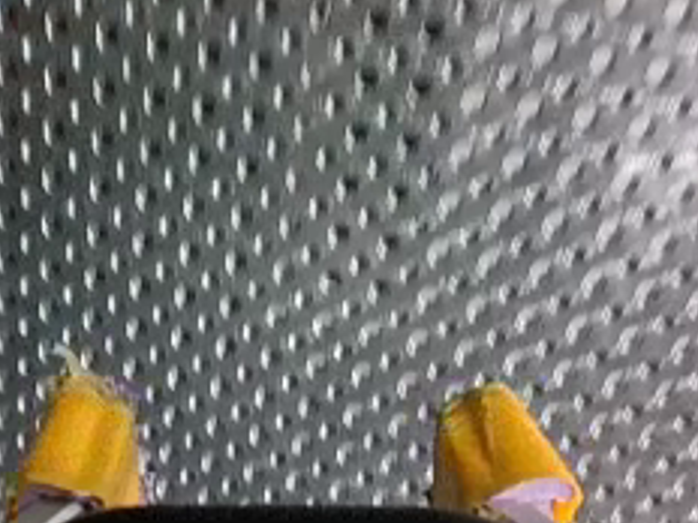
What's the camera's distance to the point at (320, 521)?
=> Approximately 9.3 centimeters
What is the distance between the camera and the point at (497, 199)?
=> Approximately 35.1 centimeters
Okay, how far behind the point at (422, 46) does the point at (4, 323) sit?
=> Approximately 6.1 centimeters
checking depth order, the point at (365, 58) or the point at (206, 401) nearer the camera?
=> The point at (365, 58)
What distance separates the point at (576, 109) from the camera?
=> Approximately 33.5 centimeters
